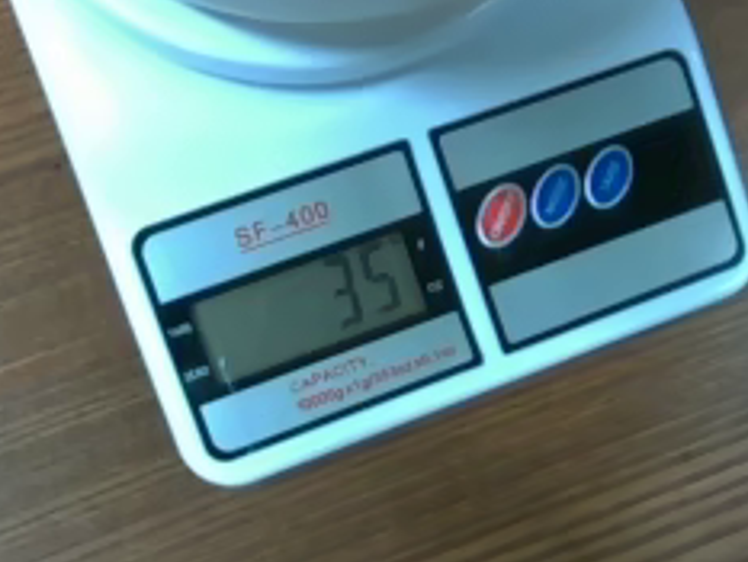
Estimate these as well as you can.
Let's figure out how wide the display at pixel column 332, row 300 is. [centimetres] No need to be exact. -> about 2 cm
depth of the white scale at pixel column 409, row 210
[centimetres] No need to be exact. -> about 24 cm
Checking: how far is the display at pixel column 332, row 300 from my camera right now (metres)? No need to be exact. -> about 0.24 m
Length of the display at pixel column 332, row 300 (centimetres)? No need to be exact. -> about 5 cm
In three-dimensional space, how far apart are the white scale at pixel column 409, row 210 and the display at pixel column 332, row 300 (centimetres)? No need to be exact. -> about 3 cm
